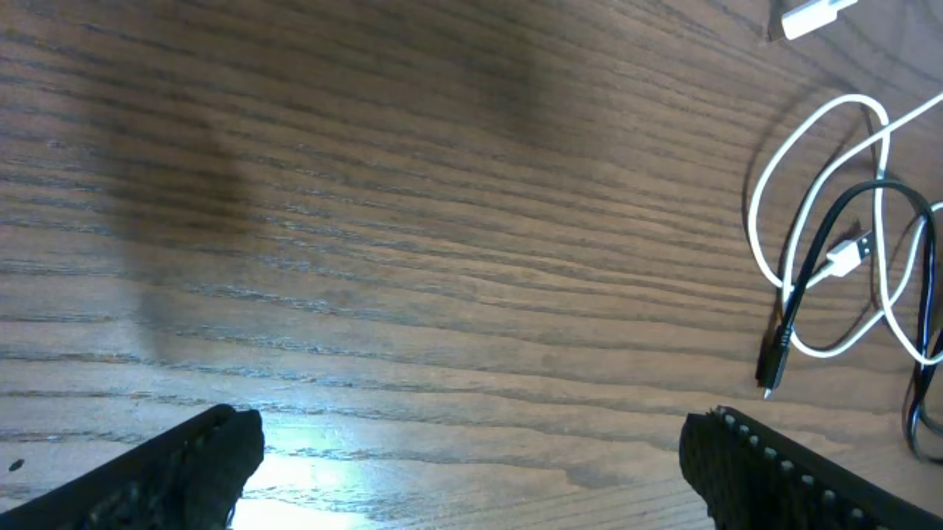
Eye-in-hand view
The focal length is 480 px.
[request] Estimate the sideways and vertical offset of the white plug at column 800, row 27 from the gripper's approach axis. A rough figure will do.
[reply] right by 14 cm; up by 7 cm
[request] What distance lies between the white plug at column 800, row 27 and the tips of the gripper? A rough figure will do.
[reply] approximately 22 cm
